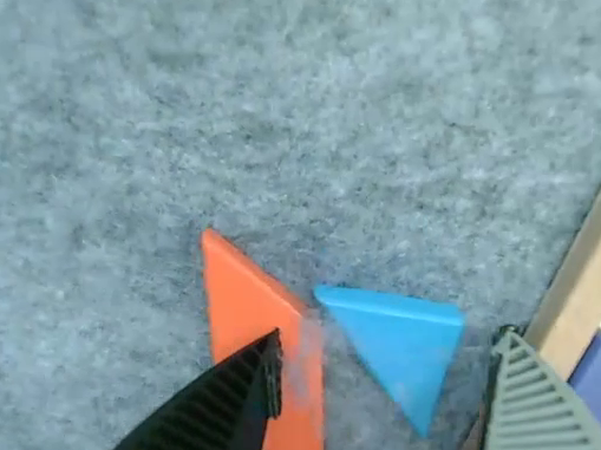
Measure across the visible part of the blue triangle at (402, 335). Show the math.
True size ≈ 2.3 cm
Edges: (366, 365), (445, 302)
Size in pixels = √((445 − 366)² + (365 − 302)²) = 101 px
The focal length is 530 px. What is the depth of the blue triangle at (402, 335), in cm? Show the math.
Distance from the camera = focal length × true size / size in pixels = 530 × 2.3 / 101 = 12.1 cm
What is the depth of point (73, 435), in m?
0.144
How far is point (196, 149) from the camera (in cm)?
11.3
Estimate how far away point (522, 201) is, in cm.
11.6
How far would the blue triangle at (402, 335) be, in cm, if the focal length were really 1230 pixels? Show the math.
Distance from the camera = focal length × true size / size in pixels = 1230 × 2.3 / 101 = 28.0 cm
